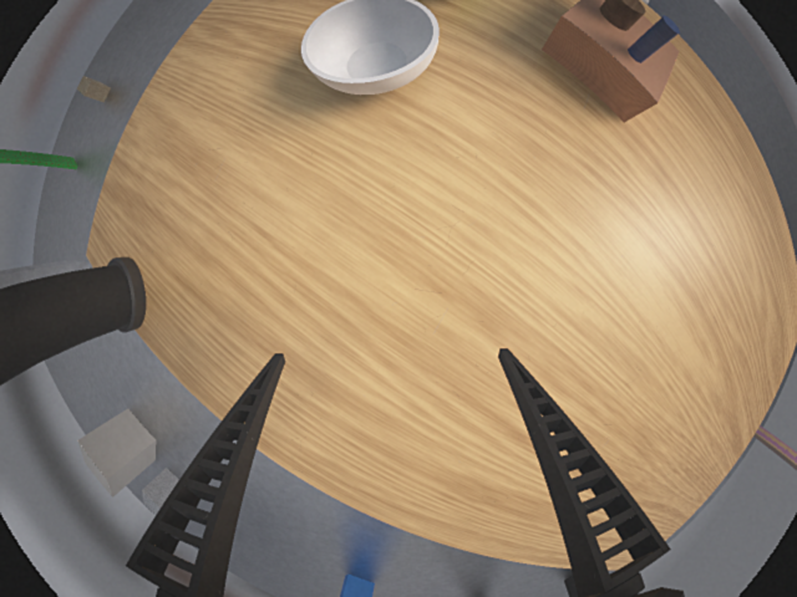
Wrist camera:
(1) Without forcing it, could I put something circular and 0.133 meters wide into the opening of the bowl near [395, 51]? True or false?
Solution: false
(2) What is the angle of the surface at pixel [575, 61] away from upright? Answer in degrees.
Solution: 0
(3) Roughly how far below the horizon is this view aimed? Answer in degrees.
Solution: 79
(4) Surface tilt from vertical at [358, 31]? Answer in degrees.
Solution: 41
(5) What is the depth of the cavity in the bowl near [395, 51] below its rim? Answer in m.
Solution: 0.040
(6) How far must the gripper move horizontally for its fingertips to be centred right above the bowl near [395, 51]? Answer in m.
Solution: 0.202
